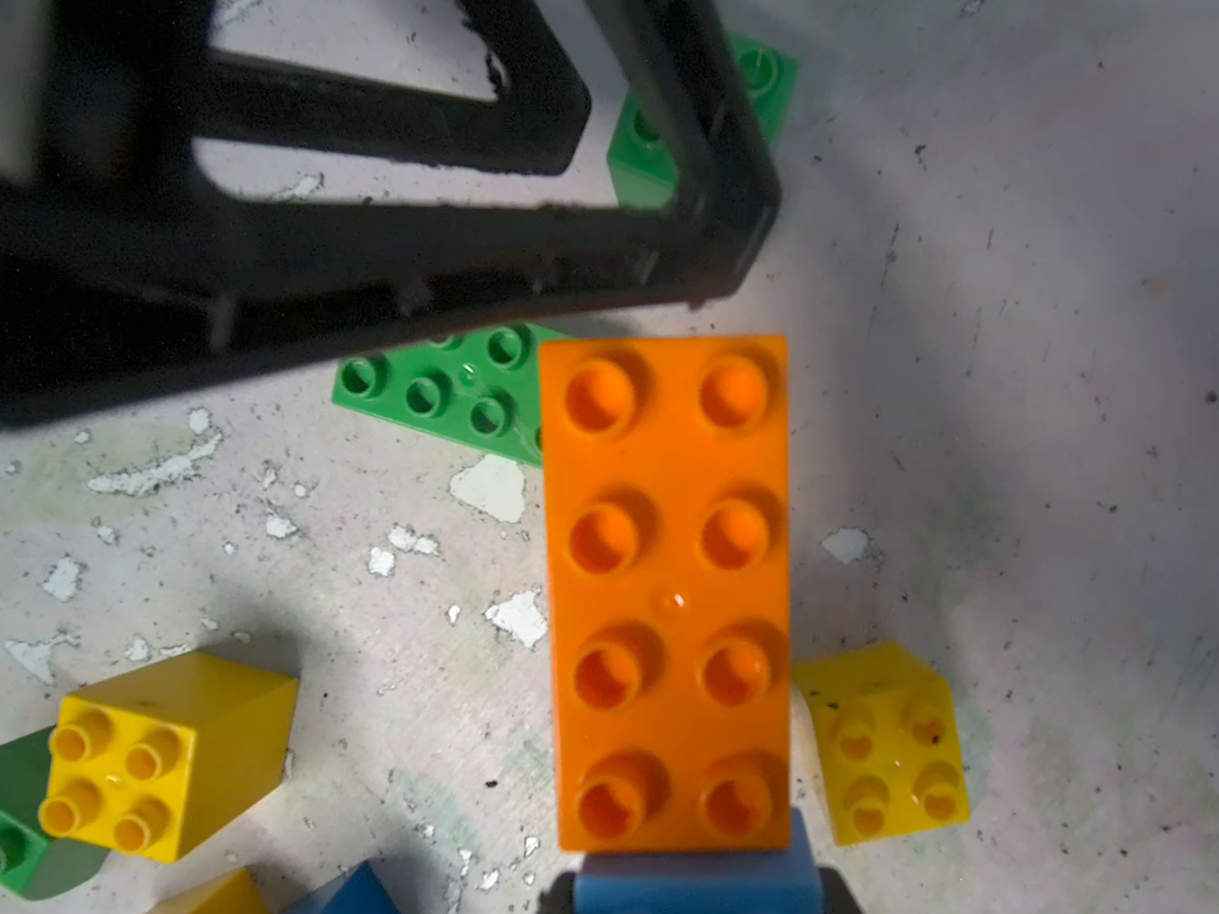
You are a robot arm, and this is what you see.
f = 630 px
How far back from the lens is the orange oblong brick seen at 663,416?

Roughly 8.0 centimetres.

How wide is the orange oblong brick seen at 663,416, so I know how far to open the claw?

Roughly 3.1 centimetres.

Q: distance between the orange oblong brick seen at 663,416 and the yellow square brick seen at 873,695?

Roughly 9.3 centimetres.

